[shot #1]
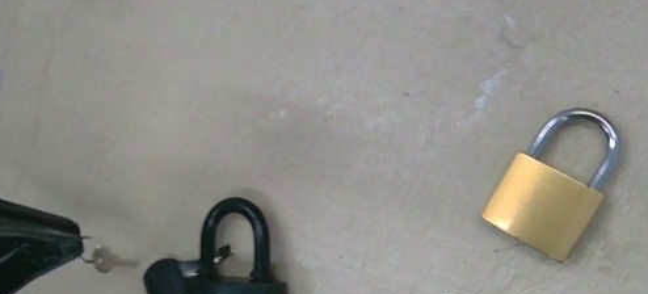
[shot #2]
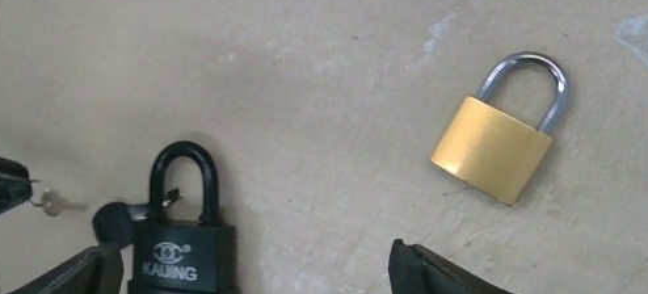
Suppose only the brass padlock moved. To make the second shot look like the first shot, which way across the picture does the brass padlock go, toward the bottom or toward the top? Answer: toward the bottom
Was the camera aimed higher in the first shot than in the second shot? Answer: yes
